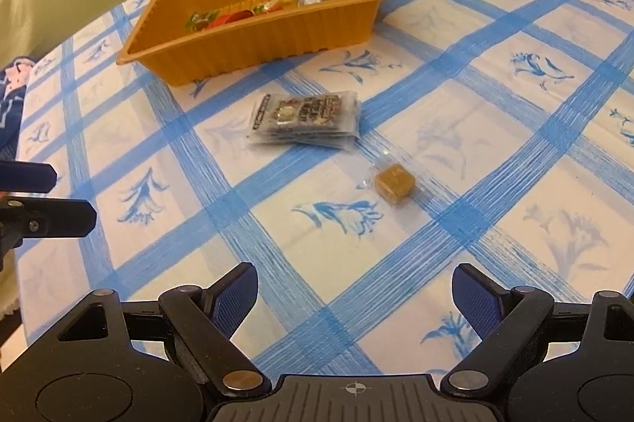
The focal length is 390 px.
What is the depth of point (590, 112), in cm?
27.1
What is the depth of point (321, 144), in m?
0.280
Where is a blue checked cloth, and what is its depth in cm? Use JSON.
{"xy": [543, 89], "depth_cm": 29.3}
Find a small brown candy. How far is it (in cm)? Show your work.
Position in the image: (394, 182)
Edge pixels: (381, 196), (407, 170)
Size in the image = sqrt((407 - 381)^2 + (196 - 170)^2) = 37 px
Physical size: about 2.4 cm
Distance from the camera = focal length * physical size / size in the image = 390 * 2.4 / 37 = 25.3 cm
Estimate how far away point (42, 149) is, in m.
0.347
